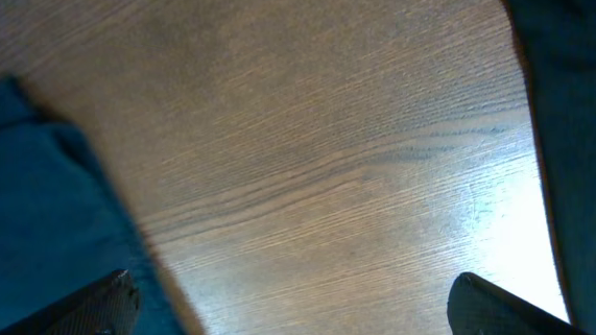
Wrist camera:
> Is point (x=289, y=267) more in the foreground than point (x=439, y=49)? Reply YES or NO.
NO
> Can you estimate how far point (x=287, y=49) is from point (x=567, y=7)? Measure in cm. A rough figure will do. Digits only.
17
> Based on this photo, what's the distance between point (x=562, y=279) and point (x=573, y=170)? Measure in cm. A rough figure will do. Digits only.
8
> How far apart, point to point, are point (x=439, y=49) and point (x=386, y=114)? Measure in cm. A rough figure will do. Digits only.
5
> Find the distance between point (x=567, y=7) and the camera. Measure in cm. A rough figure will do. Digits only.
20
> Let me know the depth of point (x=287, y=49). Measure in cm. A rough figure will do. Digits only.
24
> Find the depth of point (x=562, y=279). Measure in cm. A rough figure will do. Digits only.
25
